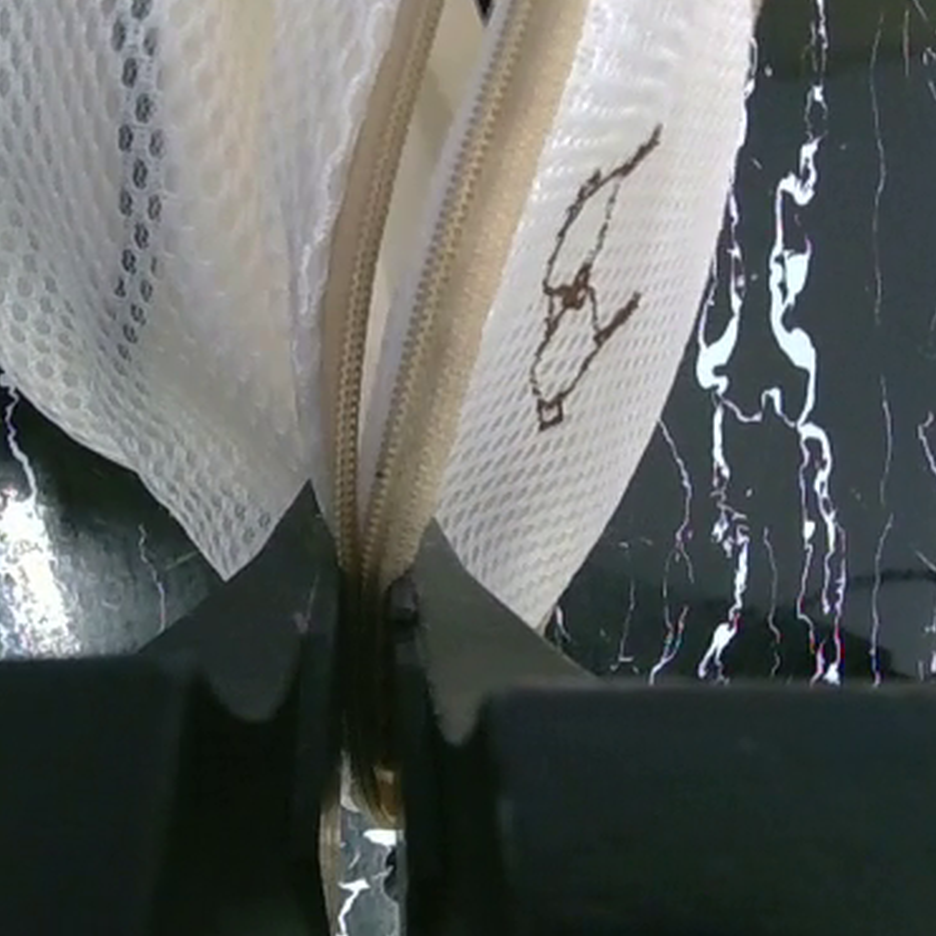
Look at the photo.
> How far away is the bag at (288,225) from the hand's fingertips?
4.5 cm.
